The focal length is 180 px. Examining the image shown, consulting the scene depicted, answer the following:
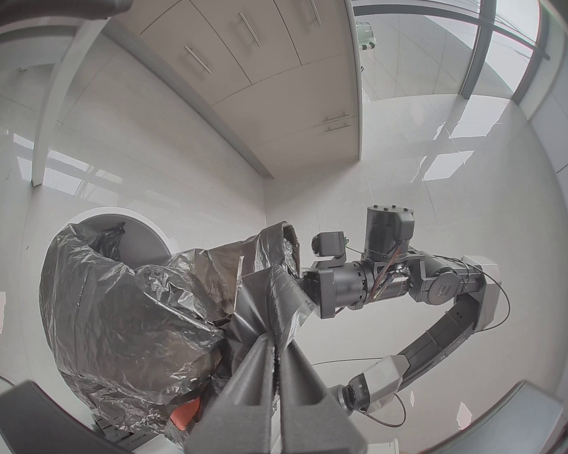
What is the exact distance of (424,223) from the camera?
989 millimetres

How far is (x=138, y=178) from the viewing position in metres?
0.46

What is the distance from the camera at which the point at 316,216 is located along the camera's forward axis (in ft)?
4.14

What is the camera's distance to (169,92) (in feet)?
2.03

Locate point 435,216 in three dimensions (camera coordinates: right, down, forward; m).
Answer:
(0.982, -0.089, 0.973)

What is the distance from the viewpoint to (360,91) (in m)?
0.71

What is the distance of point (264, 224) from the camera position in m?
1.35

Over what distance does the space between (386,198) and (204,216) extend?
110.6 cm

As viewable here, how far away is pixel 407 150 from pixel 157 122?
59.88 inches

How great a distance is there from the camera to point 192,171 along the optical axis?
0.72 meters

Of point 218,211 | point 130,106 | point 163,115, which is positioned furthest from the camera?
point 218,211

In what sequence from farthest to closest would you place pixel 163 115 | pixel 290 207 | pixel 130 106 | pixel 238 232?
pixel 290 207 > pixel 238 232 > pixel 163 115 > pixel 130 106

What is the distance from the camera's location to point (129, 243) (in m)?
0.28

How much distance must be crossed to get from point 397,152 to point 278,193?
0.96 metres

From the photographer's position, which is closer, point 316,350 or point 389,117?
point 316,350

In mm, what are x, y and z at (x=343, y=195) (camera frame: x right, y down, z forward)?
(416, -219, 1226)

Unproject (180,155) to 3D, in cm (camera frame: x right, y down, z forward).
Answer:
(-42.4, -30.7, 65.9)

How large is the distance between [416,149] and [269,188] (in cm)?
118.2

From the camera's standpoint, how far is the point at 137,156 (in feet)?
1.52

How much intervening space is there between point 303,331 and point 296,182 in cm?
107.9

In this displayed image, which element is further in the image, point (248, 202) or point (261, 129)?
point (248, 202)

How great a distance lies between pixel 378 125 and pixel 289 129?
83.1 centimetres

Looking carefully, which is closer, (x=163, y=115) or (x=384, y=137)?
(x=163, y=115)
